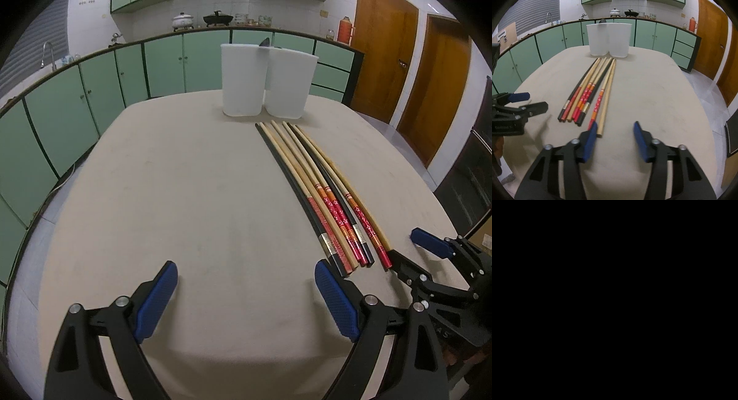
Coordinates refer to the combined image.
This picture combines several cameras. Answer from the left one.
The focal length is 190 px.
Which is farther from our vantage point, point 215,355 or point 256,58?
point 256,58

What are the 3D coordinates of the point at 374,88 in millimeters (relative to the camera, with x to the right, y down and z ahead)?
(1604, -1506, 1564)

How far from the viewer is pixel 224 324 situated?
105 millimetres

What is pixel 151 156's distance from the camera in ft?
0.68

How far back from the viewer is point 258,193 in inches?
6.93

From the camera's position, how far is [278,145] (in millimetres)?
226

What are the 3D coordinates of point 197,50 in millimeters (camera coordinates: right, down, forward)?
(-454, -1462, 1229)

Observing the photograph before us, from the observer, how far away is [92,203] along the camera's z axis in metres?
0.16

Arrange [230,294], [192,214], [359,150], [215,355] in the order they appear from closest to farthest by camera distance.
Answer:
1. [215,355]
2. [230,294]
3. [192,214]
4. [359,150]

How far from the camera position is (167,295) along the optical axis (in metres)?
0.09

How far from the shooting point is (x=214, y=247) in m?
0.14

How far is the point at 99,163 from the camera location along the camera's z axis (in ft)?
0.65

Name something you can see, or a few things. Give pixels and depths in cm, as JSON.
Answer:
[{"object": "beige table", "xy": [190, 216], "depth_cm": 15.6}]

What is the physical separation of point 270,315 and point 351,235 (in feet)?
0.32

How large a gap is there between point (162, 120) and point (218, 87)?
164.9 centimetres

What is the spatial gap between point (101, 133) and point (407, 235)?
5.796ft

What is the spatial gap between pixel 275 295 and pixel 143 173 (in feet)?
0.59

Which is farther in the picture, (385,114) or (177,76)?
(385,114)
